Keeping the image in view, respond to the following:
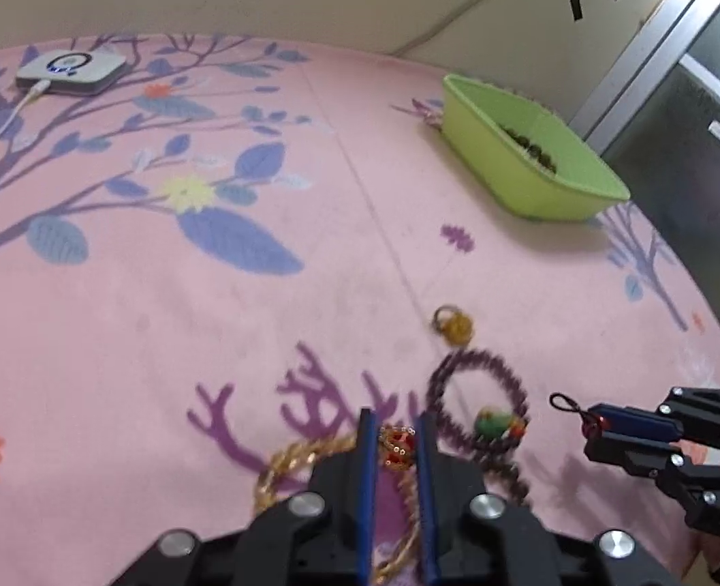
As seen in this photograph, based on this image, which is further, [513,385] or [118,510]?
[513,385]

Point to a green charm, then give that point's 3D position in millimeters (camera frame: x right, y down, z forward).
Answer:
(492, 424), at (64, 64, 191)

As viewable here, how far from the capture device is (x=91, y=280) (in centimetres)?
16.8

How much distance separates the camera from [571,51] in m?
0.537

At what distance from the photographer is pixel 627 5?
466 mm

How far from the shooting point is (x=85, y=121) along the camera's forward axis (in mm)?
234

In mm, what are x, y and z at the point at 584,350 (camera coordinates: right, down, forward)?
(156, 38, 261)

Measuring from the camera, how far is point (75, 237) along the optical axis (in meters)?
0.178

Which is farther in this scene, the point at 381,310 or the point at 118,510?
the point at 381,310

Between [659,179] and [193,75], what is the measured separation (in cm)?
70.7

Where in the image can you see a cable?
(39, 88)

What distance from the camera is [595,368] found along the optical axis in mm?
255

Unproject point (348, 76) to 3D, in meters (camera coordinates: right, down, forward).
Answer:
(-0.016, -0.237, 0.418)

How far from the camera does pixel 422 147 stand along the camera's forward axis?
35.7cm

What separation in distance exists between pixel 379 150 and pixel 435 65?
0.283 m

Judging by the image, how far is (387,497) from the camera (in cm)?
15.7

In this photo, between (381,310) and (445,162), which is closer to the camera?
(381,310)

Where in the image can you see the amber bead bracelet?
(291, 465)

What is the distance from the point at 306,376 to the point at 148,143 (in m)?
0.188

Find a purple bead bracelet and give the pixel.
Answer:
(478, 390)

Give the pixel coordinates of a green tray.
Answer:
[530, 159]

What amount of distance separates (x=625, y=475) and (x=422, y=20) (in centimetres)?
52.2

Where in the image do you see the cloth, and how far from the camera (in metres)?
(183, 305), 0.179 metres
